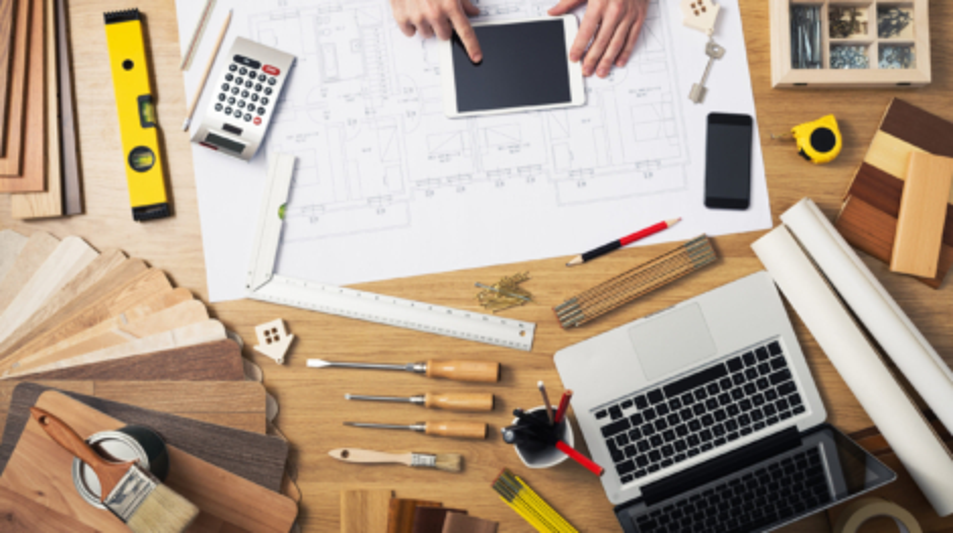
Tell me how far it is between the yellow spirit level at pixel (136, 116) and the wooden handle screwdriver at pixel (428, 369). A rough figure will do. -> About 55 cm, straight-line.
Give me the depth of the laptop keyboard at pixel (700, 412). A rough figure will do. -> That's 98 cm.
Checking: how far is the dark wood swatch at pixel (163, 365) from my camera right now? A rough figure will do. -> 98 cm or so.
How much distance separates the camera from the yellow spirit level at pixel (136, 116)? A rough figure will do. -> The depth is 104 cm.
Given 54 cm, is the wooden handle screwdriver at pixel (428, 369) nearer the camera than that? Answer yes or no. -> No
Find the distance between the laptop keyboard at pixel (700, 412) and the dark wood swatch at pixel (163, 365). A rough figure will do. -> ~73 cm
how far is it the spot at pixel (102, 371) to the spot at pixel (479, 311)
A rough figure will do. -> The distance is about 52 cm.
